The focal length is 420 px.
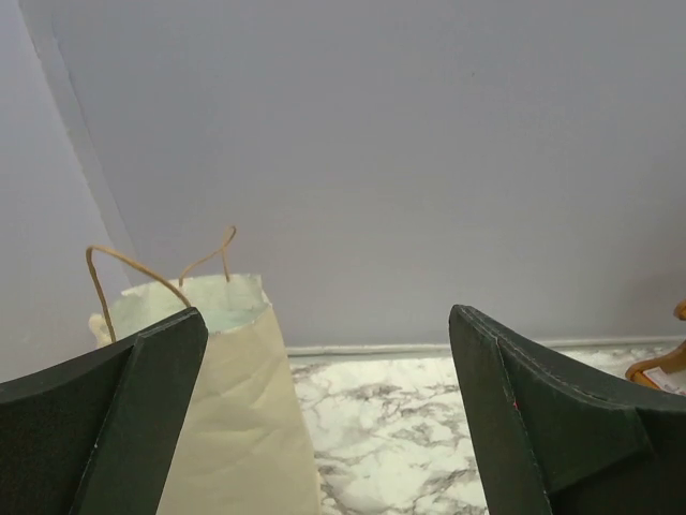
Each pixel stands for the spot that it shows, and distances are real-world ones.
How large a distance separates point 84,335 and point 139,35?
40.2 centimetres

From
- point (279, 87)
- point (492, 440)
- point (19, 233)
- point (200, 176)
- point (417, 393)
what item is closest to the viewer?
point (492, 440)

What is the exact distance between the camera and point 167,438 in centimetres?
11.6

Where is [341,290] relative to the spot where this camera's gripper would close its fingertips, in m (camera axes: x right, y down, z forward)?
(-0.003, 0.030, 0.606)

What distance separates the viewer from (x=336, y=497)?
56.2 cm

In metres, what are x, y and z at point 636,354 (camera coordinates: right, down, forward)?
(0.570, 0.180, 0.820)

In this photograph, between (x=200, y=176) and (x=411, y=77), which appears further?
(x=200, y=176)

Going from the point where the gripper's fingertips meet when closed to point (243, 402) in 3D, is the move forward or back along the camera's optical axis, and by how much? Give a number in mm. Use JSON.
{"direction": "forward", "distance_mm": 230}

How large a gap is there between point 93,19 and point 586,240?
2.668 feet

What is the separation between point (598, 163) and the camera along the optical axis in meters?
0.660

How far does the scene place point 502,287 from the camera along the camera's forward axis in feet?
2.543

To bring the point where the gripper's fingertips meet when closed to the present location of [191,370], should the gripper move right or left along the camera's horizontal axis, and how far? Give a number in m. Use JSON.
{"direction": "left", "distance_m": 0.043}

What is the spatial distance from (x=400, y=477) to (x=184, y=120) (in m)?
0.586

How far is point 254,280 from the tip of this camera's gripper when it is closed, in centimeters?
40.6

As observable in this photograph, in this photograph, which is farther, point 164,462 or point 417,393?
point 417,393

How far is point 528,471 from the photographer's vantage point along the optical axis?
0.089 meters

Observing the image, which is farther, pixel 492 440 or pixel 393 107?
pixel 393 107

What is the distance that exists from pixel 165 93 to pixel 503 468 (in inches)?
24.08

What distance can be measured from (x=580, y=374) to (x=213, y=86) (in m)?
0.594

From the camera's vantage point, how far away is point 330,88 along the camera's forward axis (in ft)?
1.894

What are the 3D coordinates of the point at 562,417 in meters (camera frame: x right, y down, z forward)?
(0.039, 0.028, 0.075)

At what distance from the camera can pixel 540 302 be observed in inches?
31.55

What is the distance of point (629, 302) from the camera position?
816 mm

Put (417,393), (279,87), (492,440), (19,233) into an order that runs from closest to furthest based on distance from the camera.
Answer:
1. (492,440)
2. (19,233)
3. (279,87)
4. (417,393)

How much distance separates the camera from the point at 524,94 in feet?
1.962

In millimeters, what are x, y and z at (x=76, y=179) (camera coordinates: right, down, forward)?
(-372, -115, 572)

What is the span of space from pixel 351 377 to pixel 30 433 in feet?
2.332
